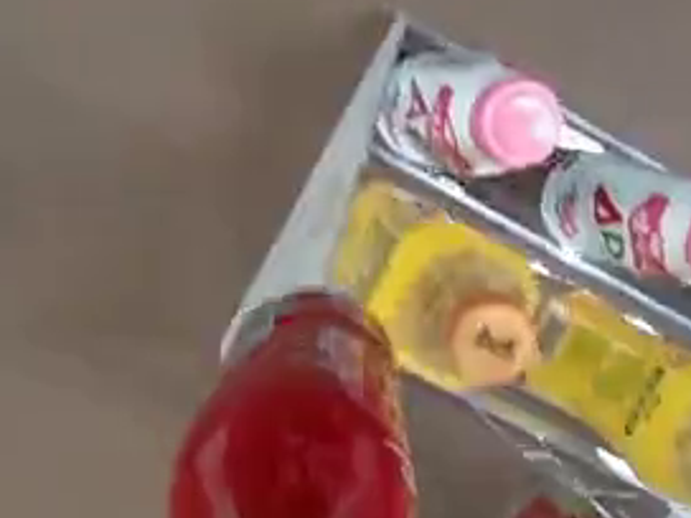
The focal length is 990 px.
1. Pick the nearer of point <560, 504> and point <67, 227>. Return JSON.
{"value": "point <560, 504>"}
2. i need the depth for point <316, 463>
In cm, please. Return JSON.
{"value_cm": 18}
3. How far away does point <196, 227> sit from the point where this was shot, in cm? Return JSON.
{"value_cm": 62}
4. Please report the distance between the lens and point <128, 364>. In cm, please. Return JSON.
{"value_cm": 63}
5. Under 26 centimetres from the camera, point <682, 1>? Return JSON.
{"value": false}
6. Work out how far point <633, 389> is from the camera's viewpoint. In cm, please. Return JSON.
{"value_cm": 43}
